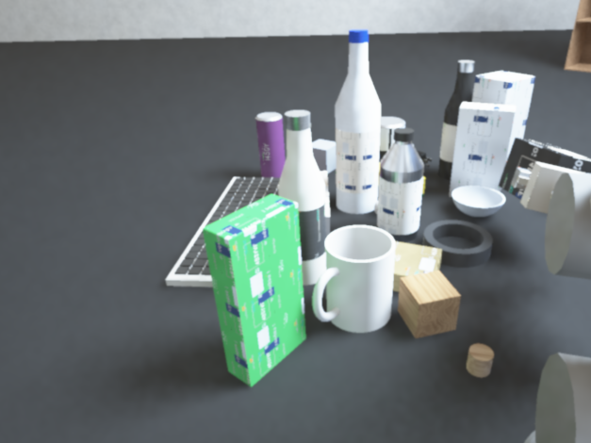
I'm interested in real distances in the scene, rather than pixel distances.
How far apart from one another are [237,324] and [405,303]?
0.685ft

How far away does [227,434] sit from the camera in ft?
1.358

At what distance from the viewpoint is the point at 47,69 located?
2368 millimetres

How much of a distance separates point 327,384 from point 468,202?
483 mm

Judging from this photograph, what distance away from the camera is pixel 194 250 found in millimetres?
675

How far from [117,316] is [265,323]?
235mm

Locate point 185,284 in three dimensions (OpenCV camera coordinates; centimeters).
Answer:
(-15.1, 8.7, 62.0)

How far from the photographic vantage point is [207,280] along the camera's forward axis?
612mm

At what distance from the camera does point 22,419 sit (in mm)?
449

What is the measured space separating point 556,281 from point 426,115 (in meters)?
0.858

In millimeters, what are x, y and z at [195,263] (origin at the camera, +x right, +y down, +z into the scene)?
(-142, 60, 643)

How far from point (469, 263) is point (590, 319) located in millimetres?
164

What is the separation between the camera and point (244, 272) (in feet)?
1.318

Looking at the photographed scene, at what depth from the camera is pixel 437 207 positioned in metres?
0.787

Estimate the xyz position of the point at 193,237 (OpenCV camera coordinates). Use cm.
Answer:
(-16.8, 2.6, 74.5)

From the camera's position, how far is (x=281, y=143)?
2.969 ft

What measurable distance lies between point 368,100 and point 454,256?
0.282m

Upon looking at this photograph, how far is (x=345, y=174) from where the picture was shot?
0.758 meters
